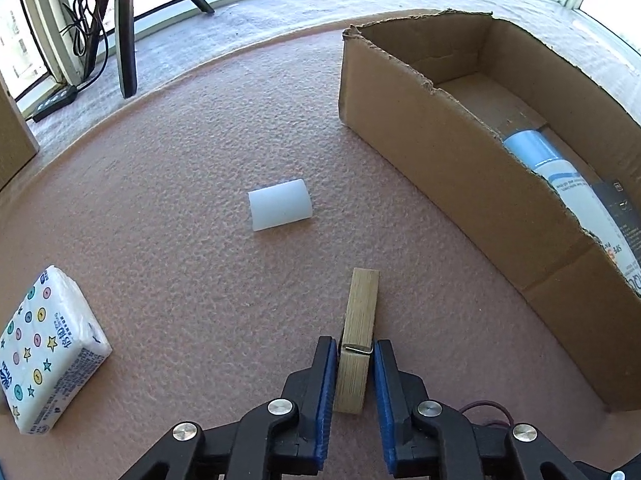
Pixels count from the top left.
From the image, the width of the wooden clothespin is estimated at 13mm.
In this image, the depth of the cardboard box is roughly 109mm.
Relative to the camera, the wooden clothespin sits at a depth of 127mm.
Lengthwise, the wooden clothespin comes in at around 61mm.
